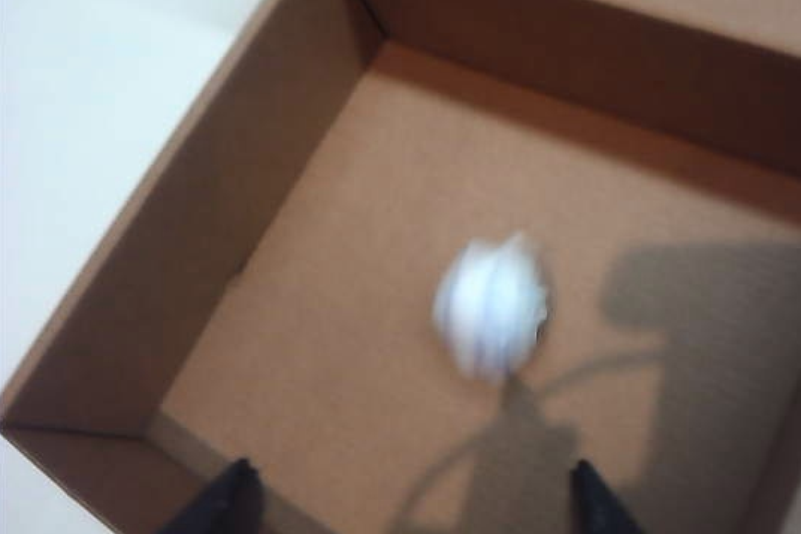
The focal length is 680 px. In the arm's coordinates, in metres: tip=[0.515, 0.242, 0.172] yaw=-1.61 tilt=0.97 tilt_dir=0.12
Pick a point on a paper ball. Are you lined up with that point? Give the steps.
Paper ball: at (492, 292)
Going straight down, the gripper lands at: (547, 502)
Gap right in the image ~ -0.011 m
Gap up in the image ~ 0.058 m
Image right, in the arm's axes = (cos(yaw), sin(yaw)) = (cos(-1.61), sin(-1.61)) = (-0.039, -0.999)
Image up, in the arm's axes = (-sin(yaw), cos(yaw)) = (0.999, -0.039)
Move = gap right * image right + gap up * image up = -0.011 * (-0.039, -0.999) + 0.058 * (0.999, -0.039) = (0.058, 0.009) m
Target = tip + move = (0.515, 0.242) + (0.058, 0.009) = (0.573, 0.251) m
Length of the move = sqrt(0.058**2 + 0.009**2) = 0.059 m
Lined up (within 0.02 m)? 0.059 >= 0.02, so no
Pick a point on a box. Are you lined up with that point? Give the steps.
Box: at (671, 75)
Going straight down, the gripper lands at: (547, 502)
Gap right in the image ~ 0.047 m
Gap up in the image ~ 0.126 m
Image right, in the arm's axes = (cos(yaw), sin(yaw)) = (cos(-1.61), sin(-1.61)) = (-0.039, -0.999)
Image up, in the arm's axes = (-sin(yaw), cos(yaw)) = (0.999, -0.039)
Move = gap right * image right + gap up * image up = 0.047 * (-0.039, -0.999) + 0.126 * (0.999, -0.039) = (0.124, -0.052) m
Target = tip + move = (0.515, 0.242) + (0.124, -0.052) = (0.639, 0.190) m
Length of the move = sqrt(0.124**2 + (-0.052)**2) = 0.134 m
Lined up (within 0.02 m)? 0.134 >= 0.02, so no
